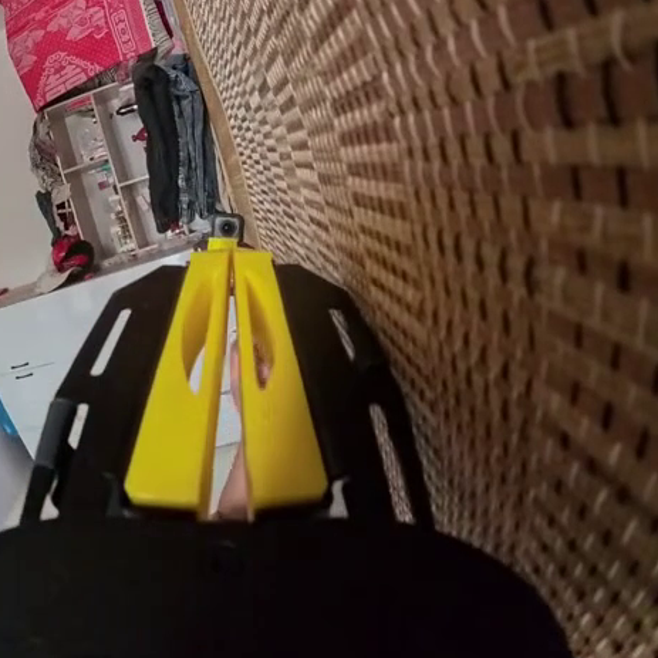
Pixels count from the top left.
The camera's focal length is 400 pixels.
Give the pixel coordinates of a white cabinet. <46, 356>
